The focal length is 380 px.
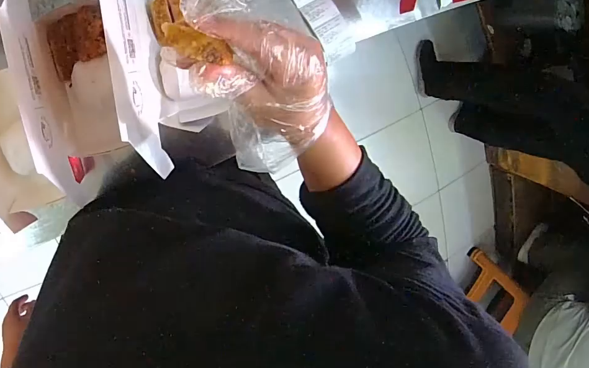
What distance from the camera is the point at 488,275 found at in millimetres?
1805

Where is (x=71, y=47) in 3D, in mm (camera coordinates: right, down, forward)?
(-275, -180, 405)

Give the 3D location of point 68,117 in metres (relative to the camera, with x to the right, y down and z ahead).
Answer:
(-0.283, -0.087, 0.421)

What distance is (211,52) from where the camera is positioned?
21.3cm

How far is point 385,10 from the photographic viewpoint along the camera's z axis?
0.645 metres

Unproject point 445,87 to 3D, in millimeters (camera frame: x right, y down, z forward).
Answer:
(699, -406, 1576)

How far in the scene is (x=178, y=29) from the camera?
0.681 ft

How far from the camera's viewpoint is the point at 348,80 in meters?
1.562

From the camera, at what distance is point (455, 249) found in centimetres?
191.1

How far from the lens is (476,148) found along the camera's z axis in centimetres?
171.3

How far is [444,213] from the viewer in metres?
1.808

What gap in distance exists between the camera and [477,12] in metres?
1.414
